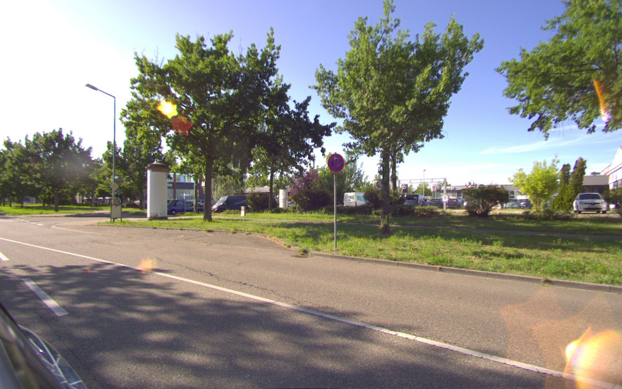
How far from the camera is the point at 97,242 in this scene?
503 inches

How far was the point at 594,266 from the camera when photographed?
23.8ft

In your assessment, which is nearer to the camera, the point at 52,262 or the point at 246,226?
the point at 52,262

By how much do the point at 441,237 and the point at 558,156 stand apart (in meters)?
19.1

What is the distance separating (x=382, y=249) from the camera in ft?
31.8

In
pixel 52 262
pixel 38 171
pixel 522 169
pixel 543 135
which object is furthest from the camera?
pixel 38 171

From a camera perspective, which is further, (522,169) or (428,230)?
(522,169)

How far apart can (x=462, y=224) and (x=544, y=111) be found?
22.8 ft

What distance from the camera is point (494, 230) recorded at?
1459 cm

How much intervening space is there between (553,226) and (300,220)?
46.0ft

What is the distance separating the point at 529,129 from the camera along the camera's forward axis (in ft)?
61.0

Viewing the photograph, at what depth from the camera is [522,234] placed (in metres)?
12.0

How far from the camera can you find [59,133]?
138 feet

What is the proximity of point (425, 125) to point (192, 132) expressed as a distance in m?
12.3

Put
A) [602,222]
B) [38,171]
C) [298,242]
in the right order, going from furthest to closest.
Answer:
1. [38,171]
2. [602,222]
3. [298,242]

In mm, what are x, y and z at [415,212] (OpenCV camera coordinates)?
(7161, 1243, 21151)

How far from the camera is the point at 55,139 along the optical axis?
41.5m

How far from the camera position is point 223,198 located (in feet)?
168

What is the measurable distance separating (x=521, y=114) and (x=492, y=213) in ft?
20.1

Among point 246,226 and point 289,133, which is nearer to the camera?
point 246,226

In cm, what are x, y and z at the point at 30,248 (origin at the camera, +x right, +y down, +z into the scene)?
(-925, 179, 1085)

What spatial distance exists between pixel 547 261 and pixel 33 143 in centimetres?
5273

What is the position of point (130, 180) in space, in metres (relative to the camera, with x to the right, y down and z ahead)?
(-24.70, -1.76, 45.49)
